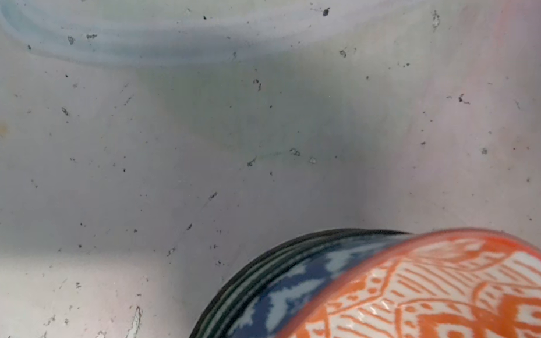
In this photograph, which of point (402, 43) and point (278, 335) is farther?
point (402, 43)

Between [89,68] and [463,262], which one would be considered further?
[89,68]

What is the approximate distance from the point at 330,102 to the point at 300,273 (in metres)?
0.125

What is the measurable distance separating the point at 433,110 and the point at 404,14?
45mm

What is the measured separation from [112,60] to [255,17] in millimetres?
68

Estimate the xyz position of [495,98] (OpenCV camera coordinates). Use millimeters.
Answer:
(106, -29, 223)

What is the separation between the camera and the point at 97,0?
178mm

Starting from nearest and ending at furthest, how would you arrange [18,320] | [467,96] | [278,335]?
[278,335]
[18,320]
[467,96]

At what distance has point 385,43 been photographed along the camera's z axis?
0.211 metres

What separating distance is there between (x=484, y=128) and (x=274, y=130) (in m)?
0.104

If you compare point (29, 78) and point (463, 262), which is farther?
point (29, 78)

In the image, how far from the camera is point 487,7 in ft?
0.741

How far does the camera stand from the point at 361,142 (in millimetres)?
203

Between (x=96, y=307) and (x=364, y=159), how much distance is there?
0.143m

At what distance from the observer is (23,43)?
0.167 m

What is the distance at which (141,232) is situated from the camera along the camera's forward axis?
0.561 ft

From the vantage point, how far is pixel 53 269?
0.522 feet

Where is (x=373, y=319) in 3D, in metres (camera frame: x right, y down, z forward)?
(0.035, 0.050, 0.139)

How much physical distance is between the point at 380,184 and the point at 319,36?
0.071m

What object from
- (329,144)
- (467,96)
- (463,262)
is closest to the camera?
(463,262)

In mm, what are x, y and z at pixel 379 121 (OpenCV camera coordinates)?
(50, -19, 206)

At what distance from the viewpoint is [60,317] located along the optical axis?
15.8 centimetres

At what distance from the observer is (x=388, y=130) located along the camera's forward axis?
207 mm
